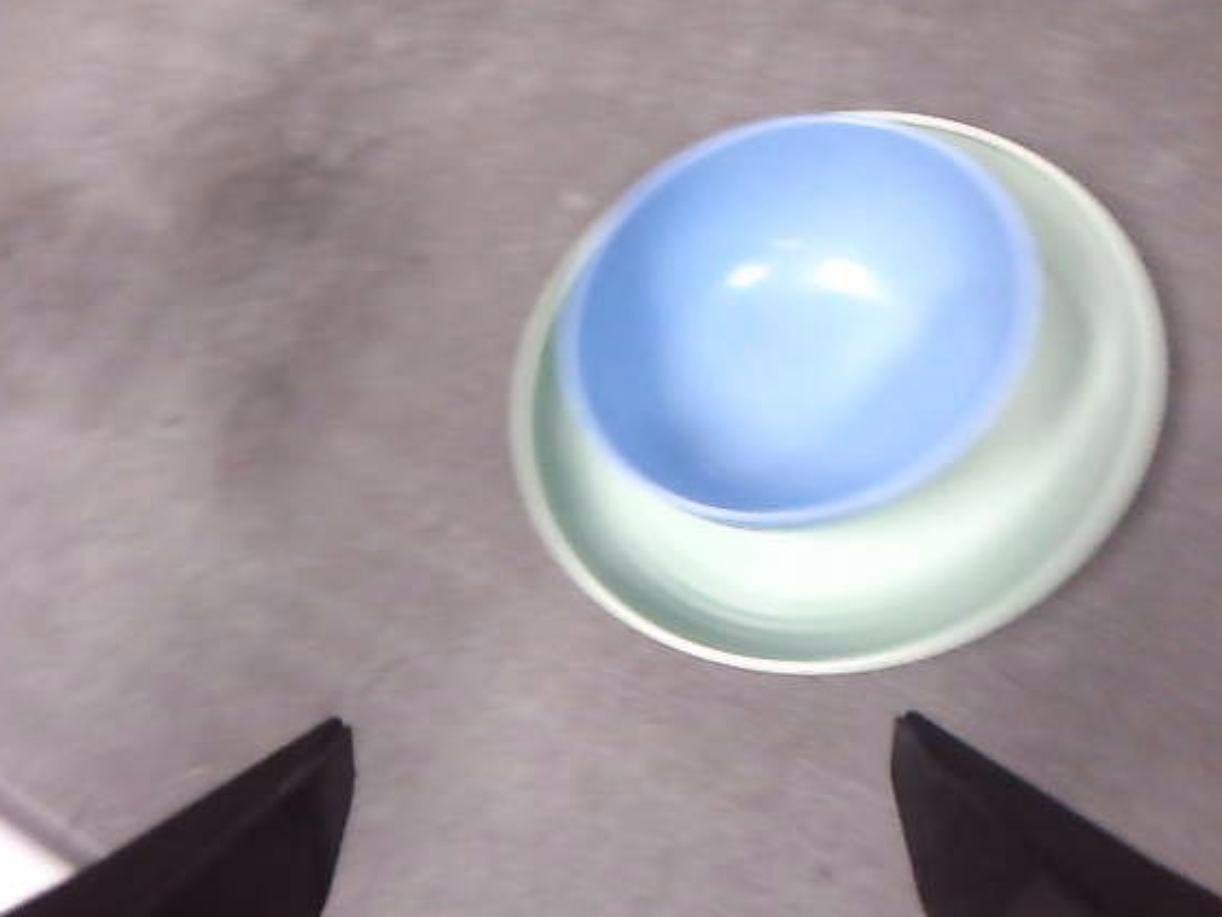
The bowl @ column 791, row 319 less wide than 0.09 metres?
no
